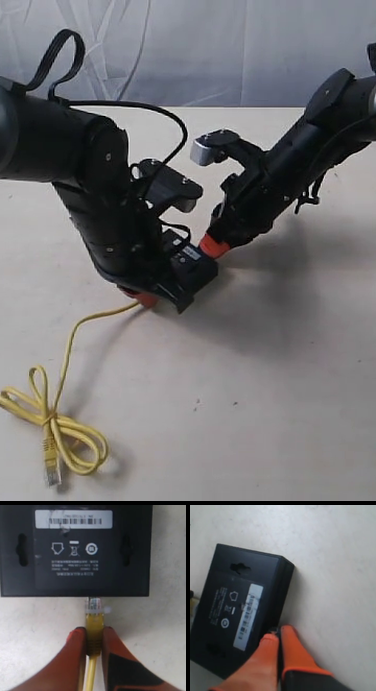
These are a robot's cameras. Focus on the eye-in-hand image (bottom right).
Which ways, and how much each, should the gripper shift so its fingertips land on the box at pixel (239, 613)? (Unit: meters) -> left by 0.024m; up by 0.020m; back by 0.001m
